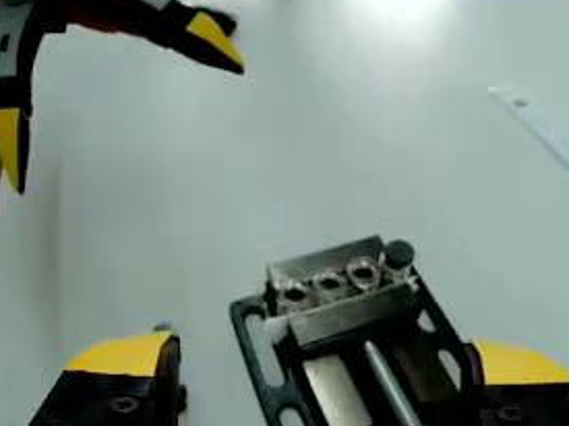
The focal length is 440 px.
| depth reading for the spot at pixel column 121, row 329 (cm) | 28.7 |
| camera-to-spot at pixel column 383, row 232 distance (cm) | 35.1 |
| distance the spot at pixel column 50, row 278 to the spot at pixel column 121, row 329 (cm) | 7.8 |
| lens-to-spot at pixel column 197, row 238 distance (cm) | 34.5 |
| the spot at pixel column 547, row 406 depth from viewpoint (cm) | 7.2 |
